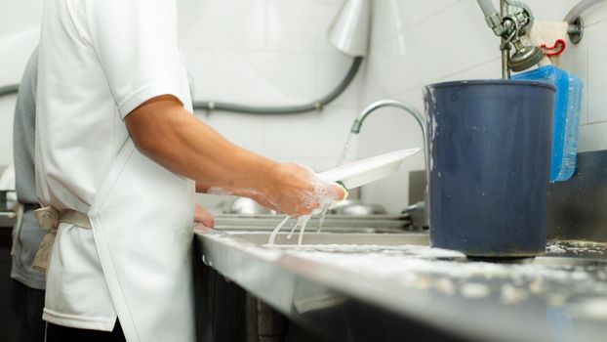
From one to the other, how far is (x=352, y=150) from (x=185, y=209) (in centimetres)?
203

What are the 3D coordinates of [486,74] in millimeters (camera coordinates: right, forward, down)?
(511, 2047, -268)

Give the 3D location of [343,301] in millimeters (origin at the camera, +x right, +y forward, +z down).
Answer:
(32, 595, 106)

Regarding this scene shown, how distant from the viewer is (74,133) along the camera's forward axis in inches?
49.7

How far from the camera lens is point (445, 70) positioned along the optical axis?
235 cm

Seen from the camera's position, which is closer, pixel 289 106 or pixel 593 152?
pixel 593 152

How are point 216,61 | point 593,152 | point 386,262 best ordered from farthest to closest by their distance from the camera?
point 216,61
point 593,152
point 386,262

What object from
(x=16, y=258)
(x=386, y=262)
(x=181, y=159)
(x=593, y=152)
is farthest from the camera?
(x=16, y=258)

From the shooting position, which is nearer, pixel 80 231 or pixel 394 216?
pixel 80 231

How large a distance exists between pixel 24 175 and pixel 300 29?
1.50m

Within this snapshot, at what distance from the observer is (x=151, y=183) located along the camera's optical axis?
129 centimetres

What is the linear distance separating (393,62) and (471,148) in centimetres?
193

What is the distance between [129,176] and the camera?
1271mm

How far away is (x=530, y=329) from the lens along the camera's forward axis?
0.40 metres

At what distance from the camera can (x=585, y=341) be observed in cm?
40

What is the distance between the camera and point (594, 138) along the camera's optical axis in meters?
1.49

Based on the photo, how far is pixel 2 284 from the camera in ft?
8.74

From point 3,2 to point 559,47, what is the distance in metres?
2.39

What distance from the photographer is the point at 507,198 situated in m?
0.96

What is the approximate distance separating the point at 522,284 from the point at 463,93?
36cm

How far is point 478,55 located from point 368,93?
1072 mm

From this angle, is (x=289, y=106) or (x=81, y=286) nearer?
(x=81, y=286)

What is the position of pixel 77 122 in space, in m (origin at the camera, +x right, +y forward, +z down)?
(-0.39, 1.26, -0.08)
